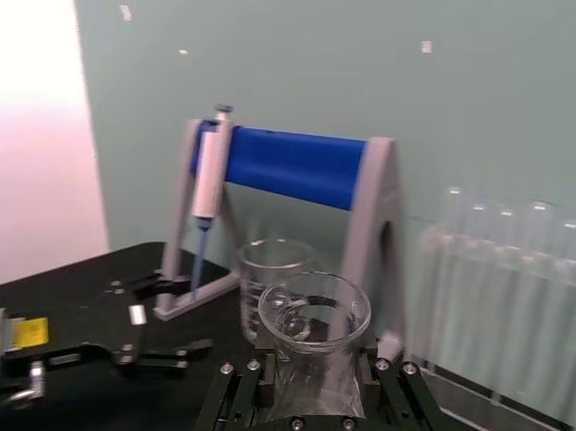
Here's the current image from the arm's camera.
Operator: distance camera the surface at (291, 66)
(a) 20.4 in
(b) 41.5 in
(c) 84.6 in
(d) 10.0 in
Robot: (a)
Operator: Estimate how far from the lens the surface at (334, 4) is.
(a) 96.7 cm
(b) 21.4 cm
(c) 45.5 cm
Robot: (c)
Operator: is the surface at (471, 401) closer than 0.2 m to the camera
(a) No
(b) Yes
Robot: (a)
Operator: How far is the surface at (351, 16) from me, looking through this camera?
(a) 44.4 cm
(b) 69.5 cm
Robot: (a)
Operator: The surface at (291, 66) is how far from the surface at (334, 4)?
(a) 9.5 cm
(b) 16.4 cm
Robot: (a)
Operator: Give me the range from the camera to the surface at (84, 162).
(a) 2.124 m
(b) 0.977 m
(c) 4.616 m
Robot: (b)
